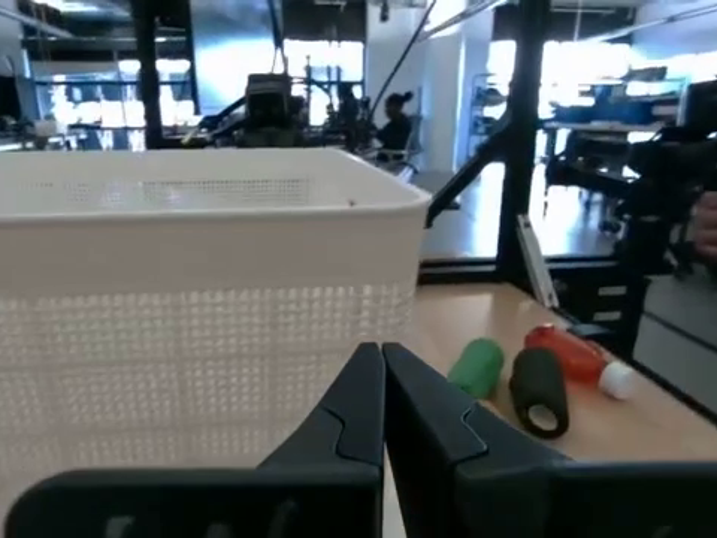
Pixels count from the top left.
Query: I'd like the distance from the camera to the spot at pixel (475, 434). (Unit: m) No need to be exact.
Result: Its depth is about 0.07m.
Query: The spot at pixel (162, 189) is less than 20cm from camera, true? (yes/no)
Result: no
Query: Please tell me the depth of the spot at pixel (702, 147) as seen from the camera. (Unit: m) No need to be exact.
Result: Estimated at 0.69m.
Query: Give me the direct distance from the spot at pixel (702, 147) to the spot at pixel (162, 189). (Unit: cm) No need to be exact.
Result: My estimate is 71cm.
